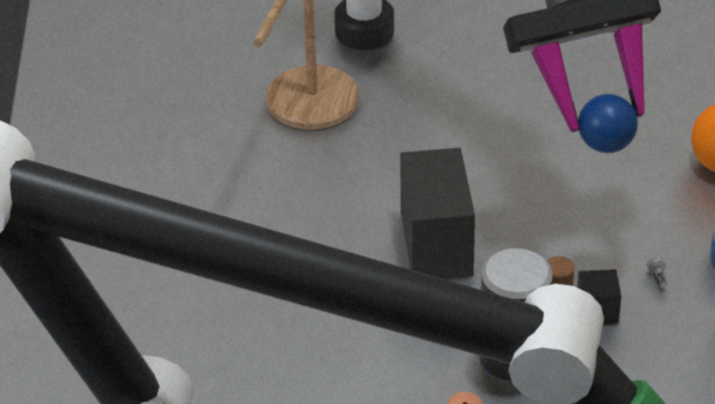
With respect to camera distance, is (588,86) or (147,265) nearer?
(147,265)

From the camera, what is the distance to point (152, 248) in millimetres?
1545

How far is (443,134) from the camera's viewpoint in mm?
2202

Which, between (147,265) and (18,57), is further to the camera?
(18,57)

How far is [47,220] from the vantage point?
1535 millimetres

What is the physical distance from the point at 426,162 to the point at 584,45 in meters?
0.362

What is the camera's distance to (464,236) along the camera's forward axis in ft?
6.557

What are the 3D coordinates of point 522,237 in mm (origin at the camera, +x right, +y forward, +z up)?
(170, 2078, -37)

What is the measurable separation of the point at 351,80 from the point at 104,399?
69.8 cm

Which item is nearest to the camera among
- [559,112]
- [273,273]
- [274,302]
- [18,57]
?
[273,273]

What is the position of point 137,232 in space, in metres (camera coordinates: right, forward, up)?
(-0.168, 1.540, -0.024)

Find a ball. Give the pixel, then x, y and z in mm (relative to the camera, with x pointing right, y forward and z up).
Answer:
[608, 123], at (235, 1887, 74)

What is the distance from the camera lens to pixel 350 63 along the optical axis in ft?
7.536

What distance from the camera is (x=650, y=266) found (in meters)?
2.025

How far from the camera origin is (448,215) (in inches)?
77.98

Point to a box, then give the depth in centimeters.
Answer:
(438,213), 198.3 centimeters

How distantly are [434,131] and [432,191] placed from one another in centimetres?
21.0

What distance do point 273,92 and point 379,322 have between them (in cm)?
70.4

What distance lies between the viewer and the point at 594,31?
6.301ft
